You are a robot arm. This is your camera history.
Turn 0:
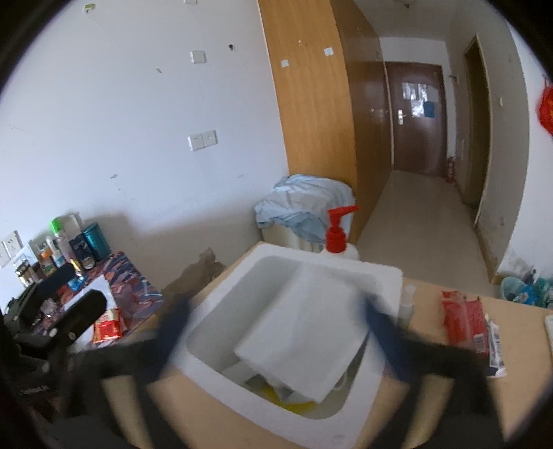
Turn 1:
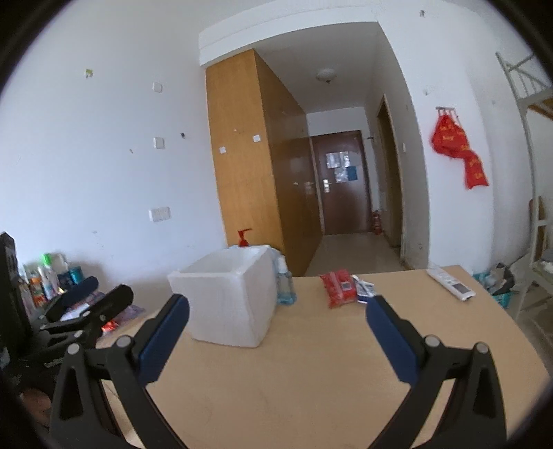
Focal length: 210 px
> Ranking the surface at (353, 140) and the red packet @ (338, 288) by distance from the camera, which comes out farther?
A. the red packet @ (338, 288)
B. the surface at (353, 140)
B
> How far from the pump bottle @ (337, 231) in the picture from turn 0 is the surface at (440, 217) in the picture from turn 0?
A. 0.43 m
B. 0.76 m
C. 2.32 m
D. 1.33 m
C
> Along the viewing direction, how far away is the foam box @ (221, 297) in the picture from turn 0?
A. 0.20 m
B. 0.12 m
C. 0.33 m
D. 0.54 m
A
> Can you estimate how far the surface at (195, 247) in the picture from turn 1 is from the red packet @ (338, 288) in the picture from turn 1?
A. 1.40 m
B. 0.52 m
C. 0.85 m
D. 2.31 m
A
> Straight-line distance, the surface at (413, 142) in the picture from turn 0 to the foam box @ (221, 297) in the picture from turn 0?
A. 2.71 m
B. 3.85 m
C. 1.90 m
B
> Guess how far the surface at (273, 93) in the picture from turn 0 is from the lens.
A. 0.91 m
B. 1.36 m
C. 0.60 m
B
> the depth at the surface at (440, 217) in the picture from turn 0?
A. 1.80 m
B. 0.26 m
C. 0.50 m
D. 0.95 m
A
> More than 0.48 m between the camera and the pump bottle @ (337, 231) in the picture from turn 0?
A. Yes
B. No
B
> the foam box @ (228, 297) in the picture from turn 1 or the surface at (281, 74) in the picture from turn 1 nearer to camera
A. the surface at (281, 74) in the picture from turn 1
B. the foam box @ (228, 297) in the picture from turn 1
B
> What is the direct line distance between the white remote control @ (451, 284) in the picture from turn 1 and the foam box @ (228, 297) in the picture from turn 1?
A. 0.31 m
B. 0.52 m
B
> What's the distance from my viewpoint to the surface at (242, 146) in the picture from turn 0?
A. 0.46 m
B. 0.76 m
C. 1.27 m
C
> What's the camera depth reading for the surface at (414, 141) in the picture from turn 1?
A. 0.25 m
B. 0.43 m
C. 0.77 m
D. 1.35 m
D
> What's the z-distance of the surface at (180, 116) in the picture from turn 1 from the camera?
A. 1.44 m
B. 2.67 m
A
